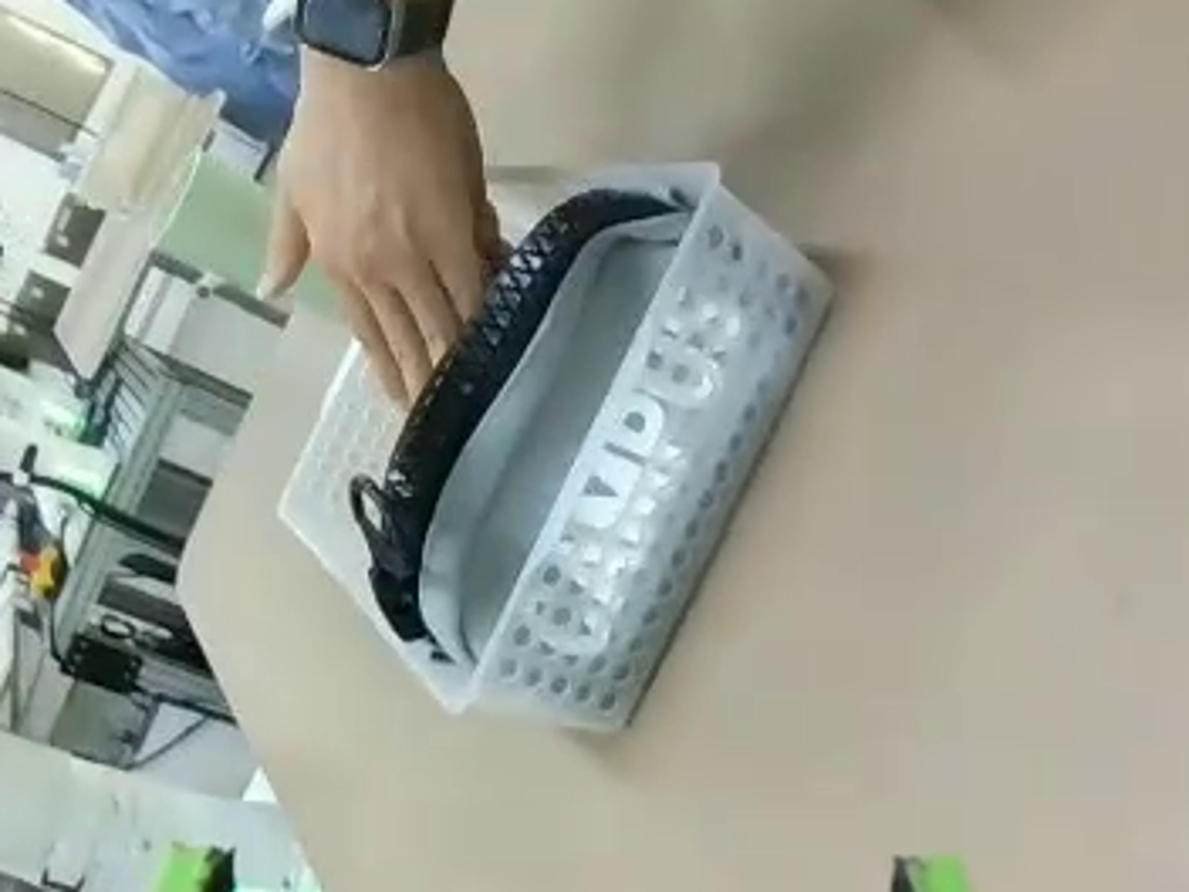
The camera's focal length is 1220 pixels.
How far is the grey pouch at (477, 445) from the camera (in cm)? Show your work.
True size ≈ 17.7 cm
Edge pixels: (391, 623), (600, 191)
Apparent size = √((600 - 391)² + (623 - 191)²) = 480 px
Distance from the camera = focal length × true size / apparent size = 1220 × 17.7 / 480 = 45.0 cm
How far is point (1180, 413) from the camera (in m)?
0.297
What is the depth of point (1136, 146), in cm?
34.0
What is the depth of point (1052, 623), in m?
0.311
